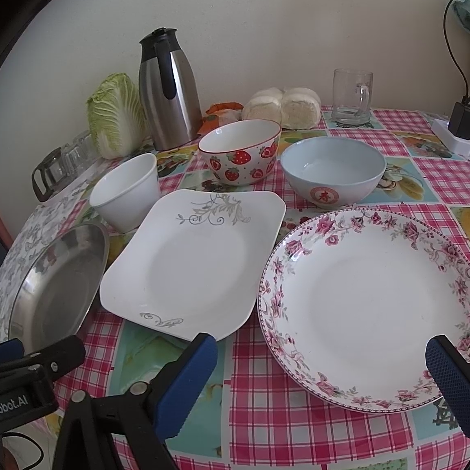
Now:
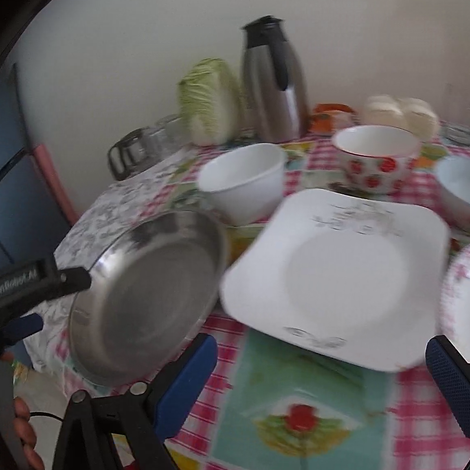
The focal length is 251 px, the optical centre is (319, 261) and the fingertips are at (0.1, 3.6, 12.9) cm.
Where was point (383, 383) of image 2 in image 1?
[223, 359]
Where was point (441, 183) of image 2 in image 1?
[283, 167]
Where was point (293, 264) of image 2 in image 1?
[157, 260]
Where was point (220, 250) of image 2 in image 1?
[103, 257]
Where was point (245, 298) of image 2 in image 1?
[116, 294]
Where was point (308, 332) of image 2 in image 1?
[157, 315]
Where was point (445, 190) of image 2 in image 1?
[286, 172]
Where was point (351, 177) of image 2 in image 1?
[215, 174]
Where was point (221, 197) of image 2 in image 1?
[106, 210]
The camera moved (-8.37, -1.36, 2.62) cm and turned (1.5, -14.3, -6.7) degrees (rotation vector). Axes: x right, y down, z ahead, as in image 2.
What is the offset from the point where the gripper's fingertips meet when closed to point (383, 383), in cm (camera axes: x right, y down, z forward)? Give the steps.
In image 1: (223, 359)
Lens distortion: too large to triangulate
Estimated depth ≈ 15.6 cm
Right of the camera ≈ 4.5 cm
Down from the camera ≈ 8.5 cm
From the fingertips = (right, down, depth) - fingertips = (4.5, 8.5, 15.6) - (0.1, 3.6, 12.9) = (4.4, 4.9, 2.7) cm
Between the fingers? no
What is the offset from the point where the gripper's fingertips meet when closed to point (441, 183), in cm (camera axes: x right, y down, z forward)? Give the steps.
In image 1: (283, 167)
Lens distortion: too large to triangulate
Estimated depth ≈ 21.2 cm
Right of the camera ≈ 11.7 cm
Down from the camera ≈ -7.5 cm
From the fingertips = (right, down, depth) - fingertips = (11.7, -7.5, 21.2) - (0.1, 3.6, 12.9) = (11.6, -11.1, 8.3) cm
Between the fingers? no
